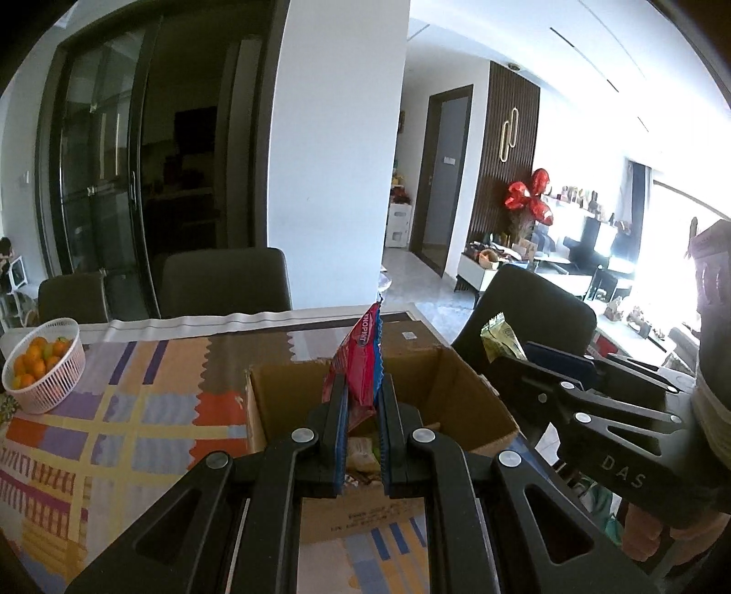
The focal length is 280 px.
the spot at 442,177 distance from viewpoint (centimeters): 313.4
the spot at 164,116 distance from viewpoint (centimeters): 204.7
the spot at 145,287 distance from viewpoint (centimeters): 126.7
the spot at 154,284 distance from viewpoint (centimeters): 134.5
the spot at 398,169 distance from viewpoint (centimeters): 366.6
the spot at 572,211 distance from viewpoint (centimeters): 252.0
